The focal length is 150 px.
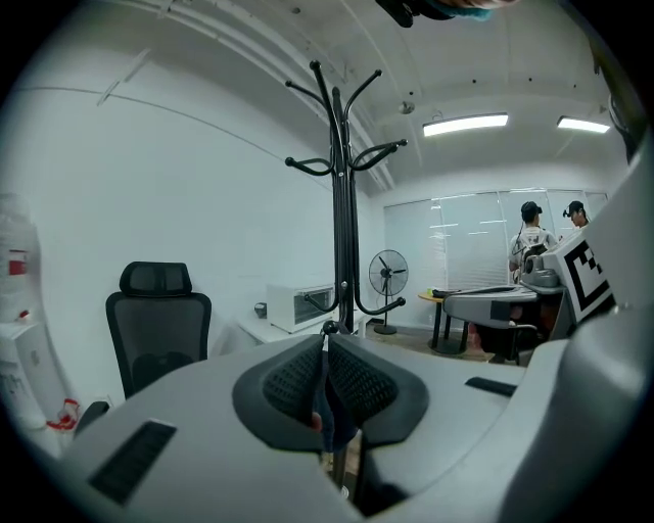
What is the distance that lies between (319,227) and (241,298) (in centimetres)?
116.4

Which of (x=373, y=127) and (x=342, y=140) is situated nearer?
(x=342, y=140)

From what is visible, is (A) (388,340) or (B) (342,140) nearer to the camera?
(B) (342,140)

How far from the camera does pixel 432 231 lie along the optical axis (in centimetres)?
251.6

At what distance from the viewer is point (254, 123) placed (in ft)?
3.555

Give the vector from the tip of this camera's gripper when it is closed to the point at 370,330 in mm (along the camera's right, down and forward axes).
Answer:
(813, 1254, 2558)

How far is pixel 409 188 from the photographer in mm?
2778

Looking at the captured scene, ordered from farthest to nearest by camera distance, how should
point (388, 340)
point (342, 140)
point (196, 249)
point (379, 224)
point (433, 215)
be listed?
point (379, 224) > point (433, 215) > point (388, 340) > point (196, 249) > point (342, 140)

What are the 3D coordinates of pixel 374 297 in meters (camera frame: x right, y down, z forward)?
(0.942, 0.734, 2.894)

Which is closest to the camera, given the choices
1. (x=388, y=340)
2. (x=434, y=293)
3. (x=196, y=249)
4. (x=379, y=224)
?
(x=196, y=249)

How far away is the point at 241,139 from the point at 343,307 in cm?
150.1

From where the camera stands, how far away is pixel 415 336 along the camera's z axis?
221.3 cm

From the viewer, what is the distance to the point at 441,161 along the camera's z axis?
237.3 cm

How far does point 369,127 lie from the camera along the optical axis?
2.052 m

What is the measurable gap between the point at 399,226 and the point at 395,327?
1.984 meters

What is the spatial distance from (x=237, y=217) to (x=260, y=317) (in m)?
0.782

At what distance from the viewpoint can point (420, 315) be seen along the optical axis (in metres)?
2.535

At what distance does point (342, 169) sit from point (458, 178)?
3396mm

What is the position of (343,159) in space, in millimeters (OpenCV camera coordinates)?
(42, -240, 330)

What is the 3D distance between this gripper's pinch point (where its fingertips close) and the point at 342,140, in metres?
0.420

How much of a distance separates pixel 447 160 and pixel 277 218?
342.7cm

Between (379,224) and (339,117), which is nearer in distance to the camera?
(339,117)

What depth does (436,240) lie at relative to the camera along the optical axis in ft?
8.102

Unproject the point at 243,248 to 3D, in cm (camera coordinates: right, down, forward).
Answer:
(-61.8, -8.6, 107.9)

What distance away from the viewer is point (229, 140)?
918mm

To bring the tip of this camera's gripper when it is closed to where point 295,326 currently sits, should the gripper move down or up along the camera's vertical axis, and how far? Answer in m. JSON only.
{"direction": "down", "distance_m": 0.325}

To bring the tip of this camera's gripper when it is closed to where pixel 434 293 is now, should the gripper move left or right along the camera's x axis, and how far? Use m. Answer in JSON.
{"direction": "right", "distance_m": 1.445}
